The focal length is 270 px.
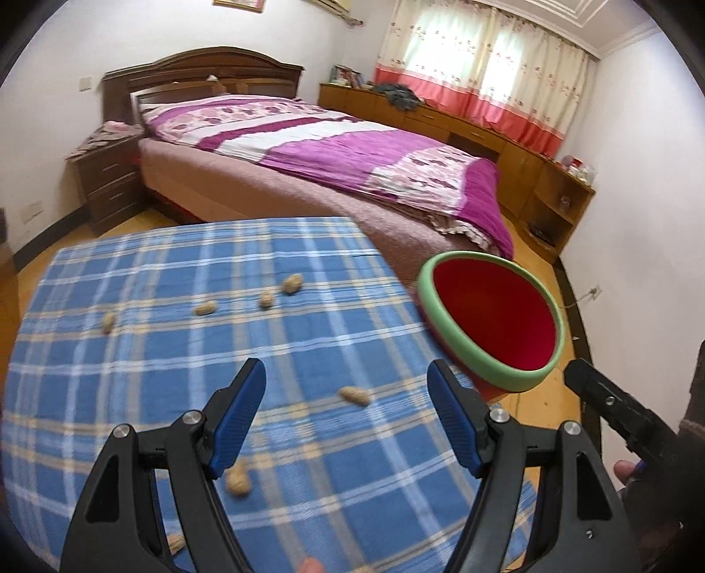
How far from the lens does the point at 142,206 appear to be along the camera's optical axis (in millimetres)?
1268

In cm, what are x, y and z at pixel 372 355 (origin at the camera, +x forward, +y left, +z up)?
(27.1, -2.3, -6.6)

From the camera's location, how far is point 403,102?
94.07 inches

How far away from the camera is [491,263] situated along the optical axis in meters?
0.421

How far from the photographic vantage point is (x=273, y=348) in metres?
0.253

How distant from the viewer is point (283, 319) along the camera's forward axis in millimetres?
283

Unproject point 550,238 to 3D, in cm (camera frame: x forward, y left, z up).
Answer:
(201.1, -189.8, 49.9)

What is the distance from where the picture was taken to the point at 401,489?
0.572 feet

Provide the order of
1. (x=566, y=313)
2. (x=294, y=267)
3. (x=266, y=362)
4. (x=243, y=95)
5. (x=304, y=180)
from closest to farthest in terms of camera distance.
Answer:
(x=266, y=362), (x=294, y=267), (x=304, y=180), (x=566, y=313), (x=243, y=95)

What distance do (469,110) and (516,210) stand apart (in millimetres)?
1279

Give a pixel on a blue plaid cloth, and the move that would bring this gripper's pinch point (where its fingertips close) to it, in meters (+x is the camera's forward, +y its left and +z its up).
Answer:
[185,335], offset (0.105, 0.167, -0.010)

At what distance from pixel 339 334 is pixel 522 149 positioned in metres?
2.886

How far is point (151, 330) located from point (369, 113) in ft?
10.585

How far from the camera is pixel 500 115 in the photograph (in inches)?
88.66

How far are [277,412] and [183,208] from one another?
1302 mm

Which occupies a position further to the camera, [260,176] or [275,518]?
[260,176]

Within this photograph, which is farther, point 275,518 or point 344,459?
point 344,459

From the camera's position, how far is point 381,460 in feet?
0.629
